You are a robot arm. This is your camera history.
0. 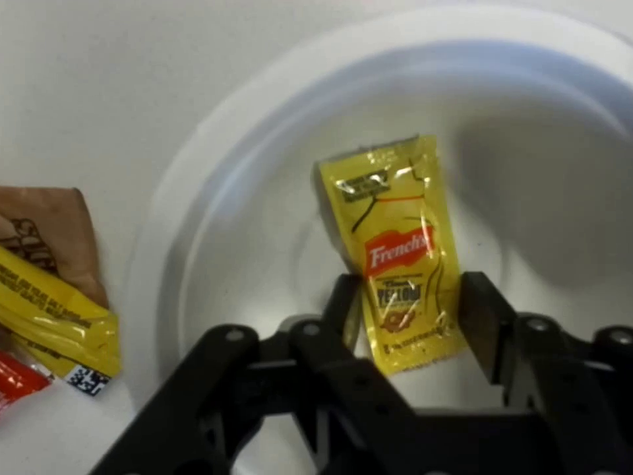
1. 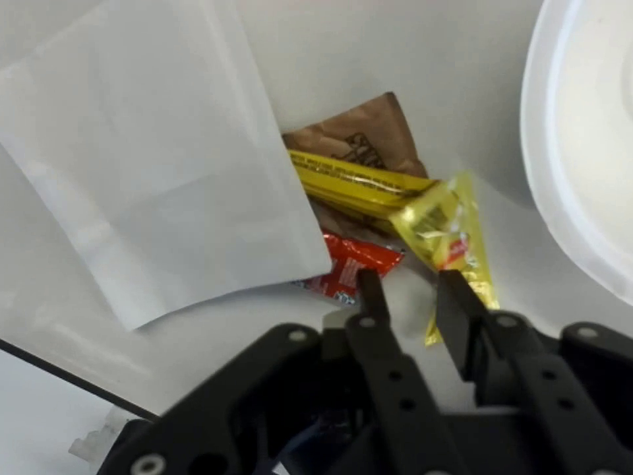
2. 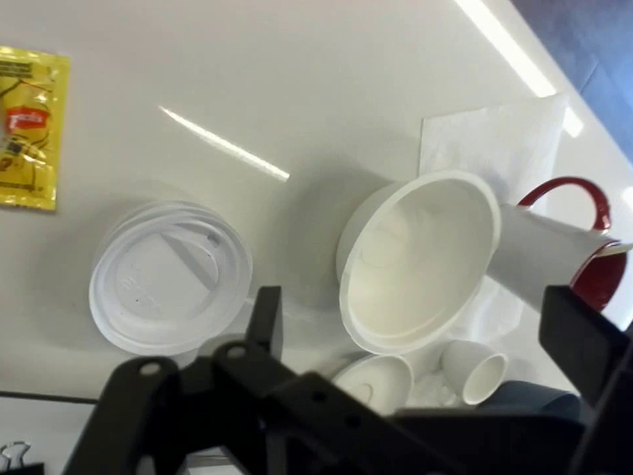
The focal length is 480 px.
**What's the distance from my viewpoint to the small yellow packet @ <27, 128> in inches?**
Roughly 9.2 inches

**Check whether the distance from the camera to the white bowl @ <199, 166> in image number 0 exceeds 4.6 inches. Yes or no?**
Yes

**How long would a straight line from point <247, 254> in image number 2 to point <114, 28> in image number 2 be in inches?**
Roughly 5.7 inches

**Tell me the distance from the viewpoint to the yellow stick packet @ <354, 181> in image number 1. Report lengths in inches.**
Roughly 7.2 inches

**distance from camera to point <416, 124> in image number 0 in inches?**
Roughly 6.3 inches

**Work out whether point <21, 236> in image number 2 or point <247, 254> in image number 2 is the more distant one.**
Point <247, 254> in image number 2

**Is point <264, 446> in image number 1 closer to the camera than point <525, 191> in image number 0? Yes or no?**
Yes

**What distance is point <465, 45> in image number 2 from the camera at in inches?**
Roughly 14.4 inches

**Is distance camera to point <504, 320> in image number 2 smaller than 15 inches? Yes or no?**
No

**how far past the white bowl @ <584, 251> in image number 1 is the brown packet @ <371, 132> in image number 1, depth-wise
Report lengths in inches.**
Roughly 1.4 inches

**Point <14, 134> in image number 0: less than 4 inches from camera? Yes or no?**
No

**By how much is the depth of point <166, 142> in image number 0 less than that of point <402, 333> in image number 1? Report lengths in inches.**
2.9 inches

